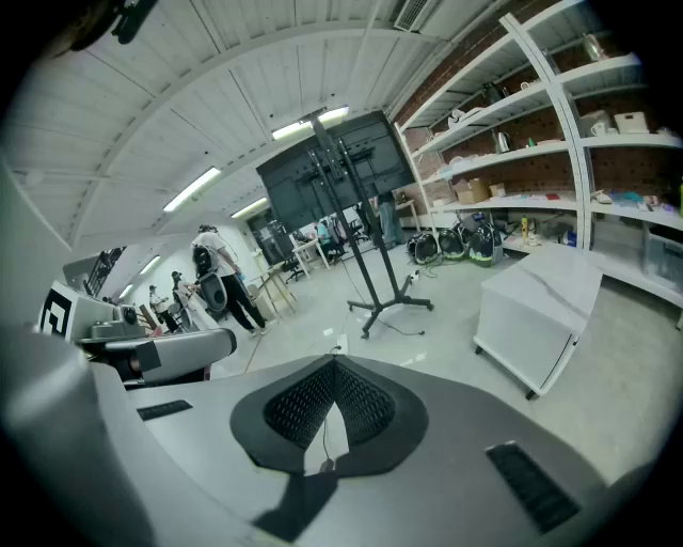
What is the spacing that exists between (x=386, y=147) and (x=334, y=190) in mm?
569

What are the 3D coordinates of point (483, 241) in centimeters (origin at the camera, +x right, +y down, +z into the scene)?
(150.2, -34.4, 128.7)

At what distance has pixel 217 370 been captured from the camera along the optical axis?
168.2cm

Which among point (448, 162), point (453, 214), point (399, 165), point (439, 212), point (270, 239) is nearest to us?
point (399, 165)

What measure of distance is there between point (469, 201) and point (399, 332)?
1683 mm

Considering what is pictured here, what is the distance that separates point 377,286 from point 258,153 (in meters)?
3.38

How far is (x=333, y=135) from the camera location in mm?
1101

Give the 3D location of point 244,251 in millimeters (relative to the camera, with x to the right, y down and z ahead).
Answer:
(-3062, -811, 4964)

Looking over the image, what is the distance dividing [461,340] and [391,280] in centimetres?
72.0

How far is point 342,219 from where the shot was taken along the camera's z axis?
1.21m

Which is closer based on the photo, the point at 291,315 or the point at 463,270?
the point at 463,270

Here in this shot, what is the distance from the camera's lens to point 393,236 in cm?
302.9

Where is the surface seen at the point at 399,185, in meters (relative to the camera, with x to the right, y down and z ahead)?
(0.505, -0.721, 1.140)

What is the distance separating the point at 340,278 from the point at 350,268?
0.39 meters

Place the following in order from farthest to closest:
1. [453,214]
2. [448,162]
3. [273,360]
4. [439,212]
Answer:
[439,212] > [453,214] > [448,162] > [273,360]

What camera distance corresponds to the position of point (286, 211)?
52.57 inches

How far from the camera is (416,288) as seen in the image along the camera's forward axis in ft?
5.35

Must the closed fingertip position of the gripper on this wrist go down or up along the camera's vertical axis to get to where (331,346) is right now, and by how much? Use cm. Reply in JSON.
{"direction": "down", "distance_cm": 59.1}

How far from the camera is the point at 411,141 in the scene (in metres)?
2.43

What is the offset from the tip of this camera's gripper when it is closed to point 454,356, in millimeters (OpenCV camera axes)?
(730, 441, 694)

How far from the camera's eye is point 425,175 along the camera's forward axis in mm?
2668

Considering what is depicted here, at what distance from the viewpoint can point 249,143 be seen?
7.316ft

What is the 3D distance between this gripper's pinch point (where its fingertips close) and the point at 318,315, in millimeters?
1970

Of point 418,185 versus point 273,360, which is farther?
point 418,185

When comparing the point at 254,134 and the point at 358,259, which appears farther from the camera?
the point at 254,134

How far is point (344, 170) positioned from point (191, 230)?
14.763ft

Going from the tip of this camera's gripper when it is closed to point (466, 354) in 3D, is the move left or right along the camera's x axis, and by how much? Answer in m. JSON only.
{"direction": "right", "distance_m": 0.800}
